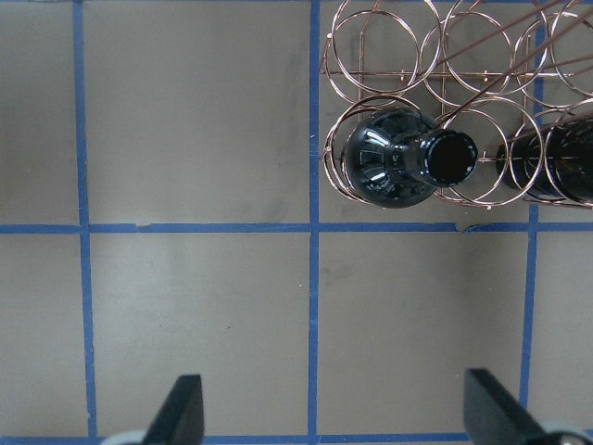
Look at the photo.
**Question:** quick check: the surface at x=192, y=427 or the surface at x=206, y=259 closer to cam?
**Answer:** the surface at x=192, y=427

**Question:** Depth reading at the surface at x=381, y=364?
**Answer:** approximately 0.476 m

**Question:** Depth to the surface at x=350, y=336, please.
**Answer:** approximately 0.472 m

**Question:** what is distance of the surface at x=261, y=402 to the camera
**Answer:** approximately 0.477 m

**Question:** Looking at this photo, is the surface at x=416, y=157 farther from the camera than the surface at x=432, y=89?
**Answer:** no

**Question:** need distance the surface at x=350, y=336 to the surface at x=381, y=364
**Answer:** approximately 0.047 m

